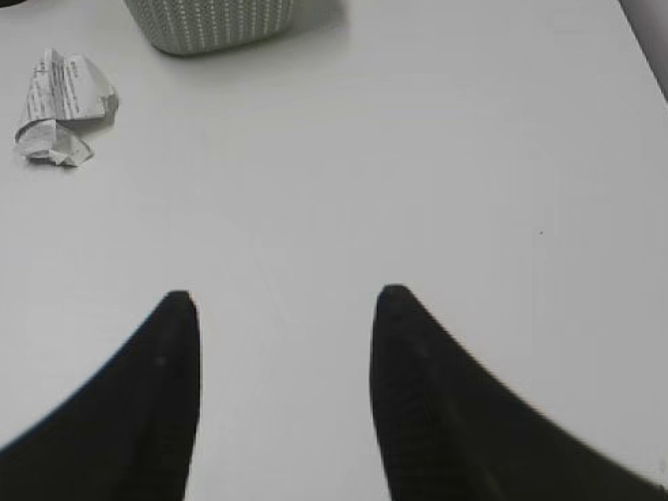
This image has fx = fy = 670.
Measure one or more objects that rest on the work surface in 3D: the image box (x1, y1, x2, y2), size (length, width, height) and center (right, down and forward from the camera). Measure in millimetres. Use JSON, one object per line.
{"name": "crumpled white paper", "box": [15, 49, 118, 167], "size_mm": [77, 44, 39], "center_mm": [-176, -94, 430]}

